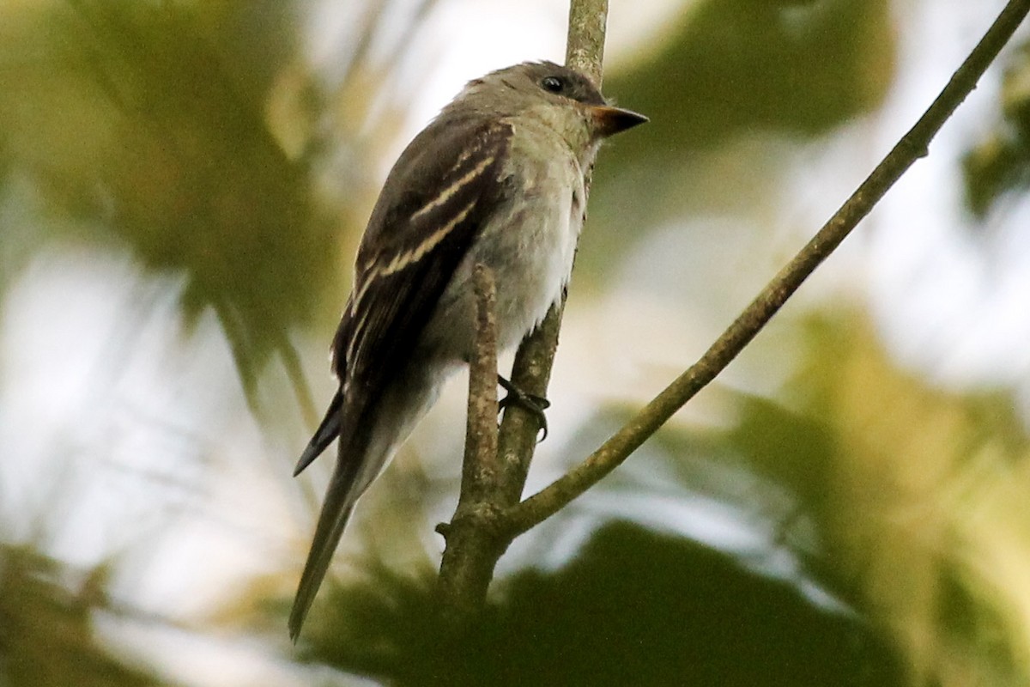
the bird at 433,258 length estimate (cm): 14.2
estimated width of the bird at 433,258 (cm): 4.5
